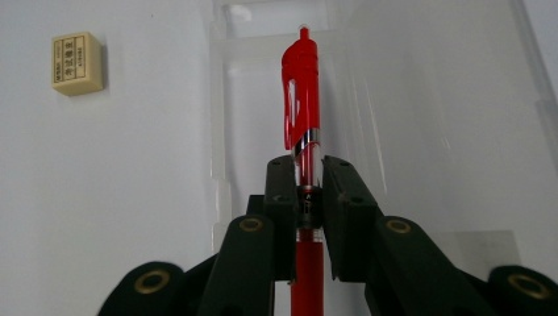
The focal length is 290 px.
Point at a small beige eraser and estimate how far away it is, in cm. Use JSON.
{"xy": [76, 48], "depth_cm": 16.2}
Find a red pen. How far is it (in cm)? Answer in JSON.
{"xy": [299, 62], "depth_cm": 9.9}
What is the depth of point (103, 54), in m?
0.17
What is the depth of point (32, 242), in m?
0.15
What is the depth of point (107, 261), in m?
0.15
